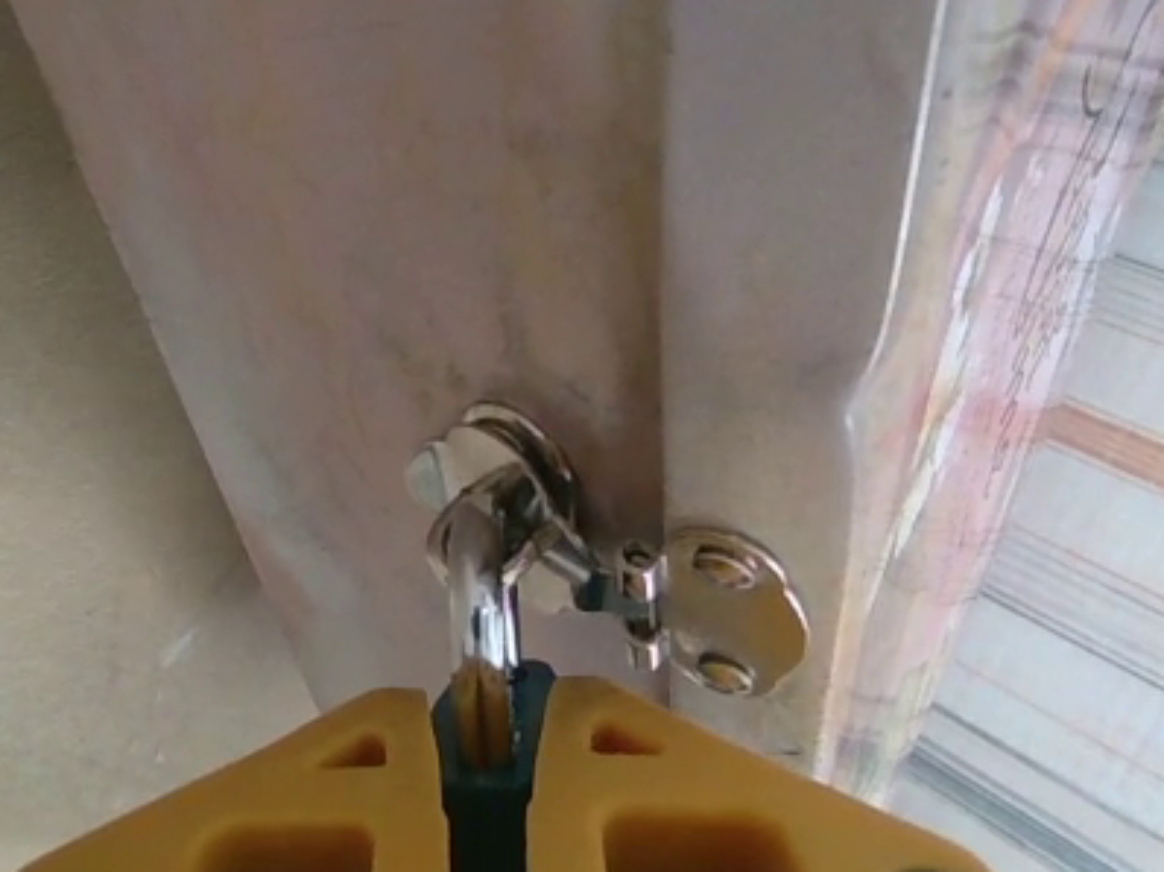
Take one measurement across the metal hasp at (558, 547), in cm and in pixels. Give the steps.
Physical size ≈ 2.9 cm
Endpoints: (428, 542), (773, 556)
Apparent size = √((773 - 428)² + (556 - 542)²) = 345 px
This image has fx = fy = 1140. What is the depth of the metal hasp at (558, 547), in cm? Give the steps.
Depth = focal length × physical size / apparent size = 1140 × 2.9 / 345 = 9.6 cm
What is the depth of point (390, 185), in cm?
9.7
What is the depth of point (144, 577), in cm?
18.6
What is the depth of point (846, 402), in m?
0.077
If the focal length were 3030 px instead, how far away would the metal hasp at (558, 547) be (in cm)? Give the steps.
Depth = focal length × physical size / apparent size = 3030 × 2.9 / 345 = 25.5 cm
